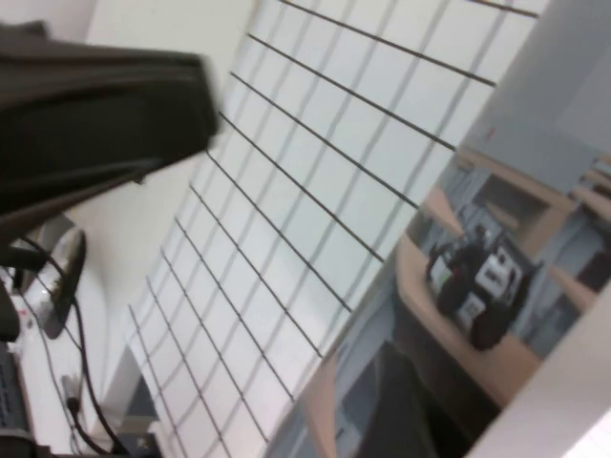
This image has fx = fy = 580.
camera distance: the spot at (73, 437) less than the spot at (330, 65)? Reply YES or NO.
NO
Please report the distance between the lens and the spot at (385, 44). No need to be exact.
roughly 16 inches
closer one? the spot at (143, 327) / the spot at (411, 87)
the spot at (411, 87)
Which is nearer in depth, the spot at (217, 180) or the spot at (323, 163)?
the spot at (323, 163)
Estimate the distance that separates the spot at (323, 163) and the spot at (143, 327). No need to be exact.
roughly 12 inches
